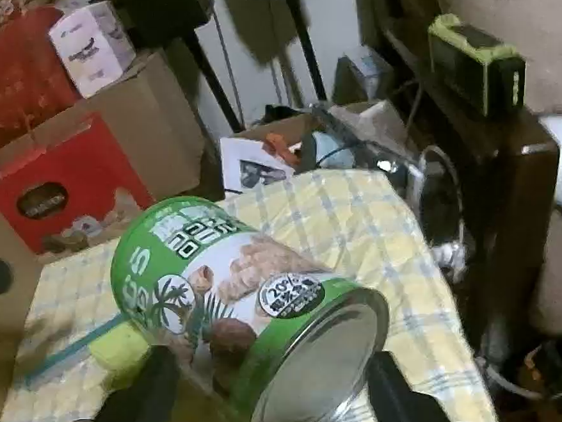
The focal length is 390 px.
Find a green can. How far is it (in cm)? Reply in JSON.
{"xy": [271, 333], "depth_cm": 15.3}
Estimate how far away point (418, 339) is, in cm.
23.3
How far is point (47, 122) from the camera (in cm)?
61.6
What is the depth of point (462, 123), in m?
0.42
